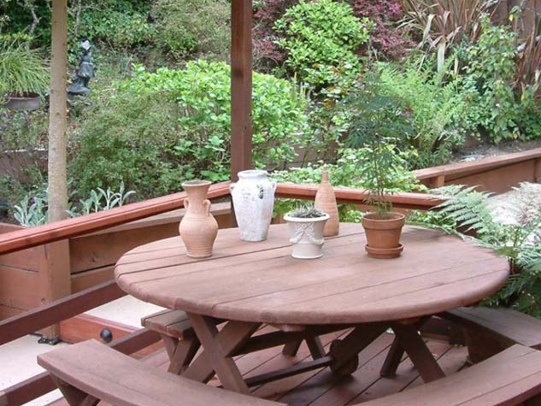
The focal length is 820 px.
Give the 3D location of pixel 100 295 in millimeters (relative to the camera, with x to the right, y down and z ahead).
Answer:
(-704, 382, 3382)

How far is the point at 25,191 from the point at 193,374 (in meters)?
3.56

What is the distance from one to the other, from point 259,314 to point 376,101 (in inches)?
31.8

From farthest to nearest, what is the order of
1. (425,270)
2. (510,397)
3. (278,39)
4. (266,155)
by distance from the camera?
(278,39) > (266,155) > (425,270) > (510,397)

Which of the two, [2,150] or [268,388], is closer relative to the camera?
[268,388]

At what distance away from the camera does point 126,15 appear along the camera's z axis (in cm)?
888

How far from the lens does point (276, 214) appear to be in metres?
5.22

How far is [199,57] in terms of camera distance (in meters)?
8.39

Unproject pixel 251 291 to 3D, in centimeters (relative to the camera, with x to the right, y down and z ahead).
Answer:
(-5, 26, 238)

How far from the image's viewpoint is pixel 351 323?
2.28m

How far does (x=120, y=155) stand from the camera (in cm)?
554

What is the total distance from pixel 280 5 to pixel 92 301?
5.93m

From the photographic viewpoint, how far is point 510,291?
3.05 m

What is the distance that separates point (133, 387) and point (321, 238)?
829 mm

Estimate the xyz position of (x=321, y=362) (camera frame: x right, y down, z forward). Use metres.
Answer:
(0.20, 0.61, 3.12)

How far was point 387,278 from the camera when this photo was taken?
2.51 metres

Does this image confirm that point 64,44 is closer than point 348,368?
No

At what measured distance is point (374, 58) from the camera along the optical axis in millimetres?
8415

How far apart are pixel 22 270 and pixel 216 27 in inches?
167

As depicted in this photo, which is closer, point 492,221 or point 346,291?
point 346,291

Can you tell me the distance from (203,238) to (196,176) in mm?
3058

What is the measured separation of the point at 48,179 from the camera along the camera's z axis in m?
5.18

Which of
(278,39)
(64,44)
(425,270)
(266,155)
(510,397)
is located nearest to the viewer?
(510,397)
